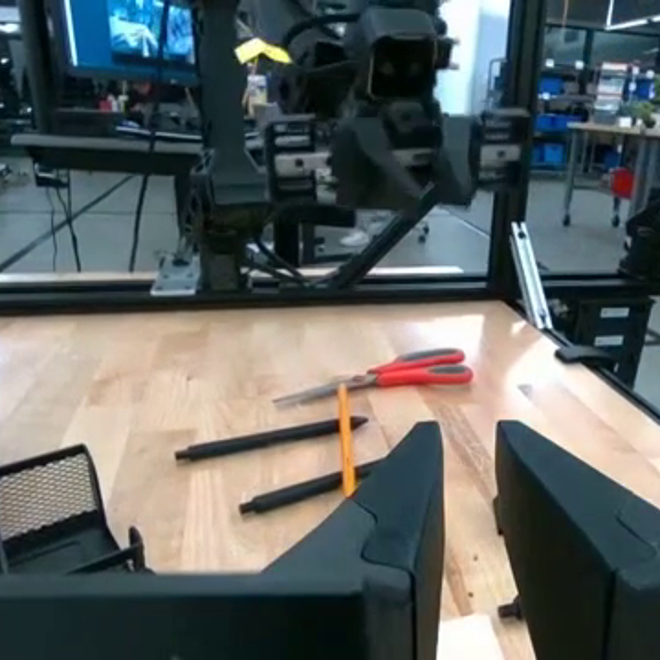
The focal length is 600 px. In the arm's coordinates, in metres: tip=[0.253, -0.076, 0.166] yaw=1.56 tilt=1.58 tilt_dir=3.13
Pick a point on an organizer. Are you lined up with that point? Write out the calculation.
Organizer: at (41, 492)
Spot straight below the gripper: below the image
Gap right in the image ≈ -0.206 m
Gap up in the image ≈ 0.178 m
Image right, in the arm's axes = (cos(yaw), sin(yaw)) = (cos(1.56), sin(1.56)) = (0.011, 1.000)
Image up, in the arm's axes = (-sin(yaw), cos(yaw)) = (-1.000, 0.011)
Move = gap right × image right + gap up × image up = -0.206 × (0.011, 1.000) + 0.178 × (-1.000, 0.011) = (-0.180, -0.204) m
Goal = tip + move = (0.253, -0.076) + (-0.180, -0.204) = (0.073, -0.280) m
Length of the move = √((-0.180)² + (-0.204)²) = 0.272 m
Lined up (within 0.02 m)? 0.272 ≥ 0.02, so no
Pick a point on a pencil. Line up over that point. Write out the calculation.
Pencil: at (341, 391)
Spot straight below the gripper: below the image
Gap right in the image ≈ -0.059 m
Gap up in the image ≈ 0.350 m
Image right, in the arm's axes = (cos(yaw), sin(yaw)) = (cos(1.56), sin(1.56)) = (0.011, 1.000)
Image up, in the arm's axes = (-sin(yaw), cos(yaw)) = (-1.000, 0.011)
Move = gap right × image right + gap up × image up = -0.059 × (0.011, 1.000) + 0.350 × (-1.000, 0.011) = (-0.351, -0.055) m
Goal = tip + move = (0.253, -0.076) + (-0.351, -0.055) = (-0.098, -0.131) m
Length of the move = √((-0.351)² + (-0.055)²) = 0.355 m
Lined up before the move (within 0.02 m)? 0.355 ≥ 0.02, so no
